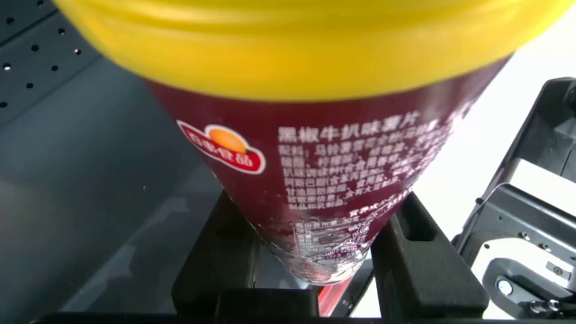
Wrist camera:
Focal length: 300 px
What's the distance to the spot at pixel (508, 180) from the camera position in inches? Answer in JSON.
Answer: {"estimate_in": 15}
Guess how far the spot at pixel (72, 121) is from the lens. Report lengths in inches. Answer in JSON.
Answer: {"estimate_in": 9}
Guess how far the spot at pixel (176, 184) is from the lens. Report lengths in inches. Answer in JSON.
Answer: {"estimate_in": 9}
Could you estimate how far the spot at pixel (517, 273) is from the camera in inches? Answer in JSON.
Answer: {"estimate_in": 14}
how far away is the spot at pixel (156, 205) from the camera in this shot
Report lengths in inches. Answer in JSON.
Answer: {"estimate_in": 9}
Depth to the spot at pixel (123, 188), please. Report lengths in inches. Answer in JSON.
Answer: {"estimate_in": 9}
